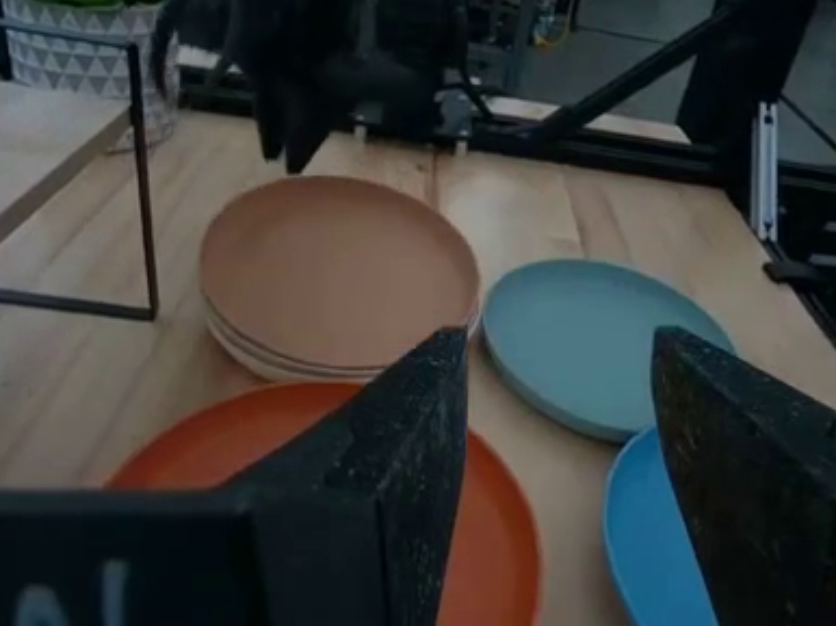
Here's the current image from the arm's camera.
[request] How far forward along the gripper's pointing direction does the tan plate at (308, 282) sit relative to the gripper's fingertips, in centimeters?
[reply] 34.2 cm
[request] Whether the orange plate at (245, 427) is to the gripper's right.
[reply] no
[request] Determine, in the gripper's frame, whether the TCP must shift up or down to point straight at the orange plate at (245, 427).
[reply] down
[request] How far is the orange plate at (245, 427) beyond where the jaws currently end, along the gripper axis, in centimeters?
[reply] 21.3 cm
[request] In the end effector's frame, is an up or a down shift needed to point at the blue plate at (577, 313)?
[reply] down
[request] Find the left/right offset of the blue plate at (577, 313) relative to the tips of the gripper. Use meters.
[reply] 0.042 m to the right
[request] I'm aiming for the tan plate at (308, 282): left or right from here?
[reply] left
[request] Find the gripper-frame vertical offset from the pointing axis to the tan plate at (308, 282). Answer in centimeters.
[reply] 13.3 cm down
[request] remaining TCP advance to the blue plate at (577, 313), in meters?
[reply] 0.392 m
